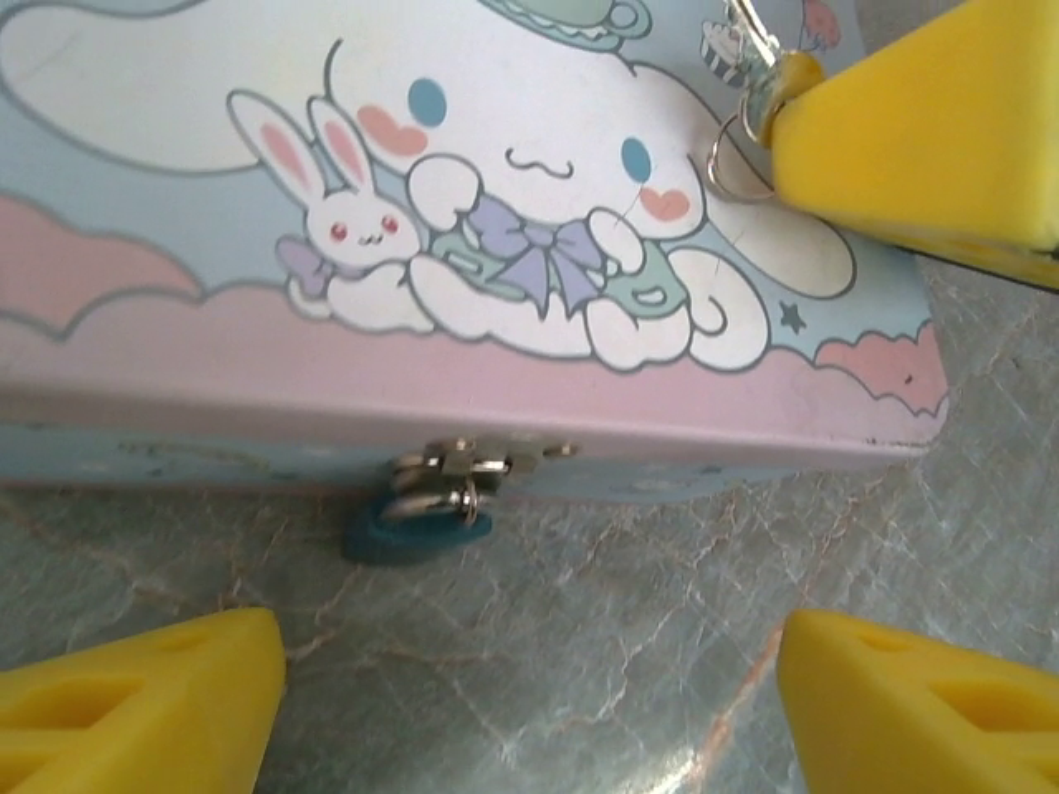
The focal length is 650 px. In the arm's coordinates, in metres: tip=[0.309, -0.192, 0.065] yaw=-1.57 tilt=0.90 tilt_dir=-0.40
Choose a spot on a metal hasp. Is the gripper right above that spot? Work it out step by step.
Metal hasp: at (472, 459)
Spot straight below the gripper: (420, 639)
Offset right in the image ≈ -0.009 m (measured parallel to the ground, though from here the point appears right of the landing spot)
Offset up in the image ≈ 0.025 m
Image right, in the arm's axes = (cos(yaw), sin(yaw)) = (cos(-1.57), sin(-1.57)) = (0.001, -1.000)
Image up, in the arm's axes = (-sin(yaw), cos(yaw)) = (1.000, 0.001)
Move = offset right × image right + offset up × image up = -0.009 × (0.001, -1.000) + 0.025 × (1.000, 0.001) = (0.025, 0.009) m
New position = tip + move = (0.309, -0.192) + (0.025, 0.009) = (0.334, -0.183) m
Distance to move = √(0.025² + 0.009²) = 0.027 m
Lined up (within 0.02 m)? 0.027 ≥ 0.02, so no
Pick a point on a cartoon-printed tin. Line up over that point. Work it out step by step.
Cartoon-printed tin: at (498, 248)
Spot straight below the gripper: (420, 639)
Offset right in the image ≈ -0.014 m (measured parallel to the ground, though from here the point appears right of the landing spot)
Offset up in the image ≈ 0.048 m
Image right, in the arm's axes = (cos(yaw), sin(yaw)) = (cos(-1.57), sin(-1.57)) = (0.001, -1.000)
Image up, in the arm's axes = (-sin(yaw), cos(yaw)) = (1.000, 0.001)
Move = offset right × image right + offset up × image up = -0.014 × (0.001, -1.000) + 0.048 × (1.000, 0.001) = (0.048, 0.014) m
New position = tip + move = (0.309, -0.192) + (0.048, 0.014) = (0.357, -0.178) m
Distance to move = √(0.048² + 0.014²) = 0.050 m
Lined up to begin with (within 0.02 m)? 0.050 ≥ 0.02, so no
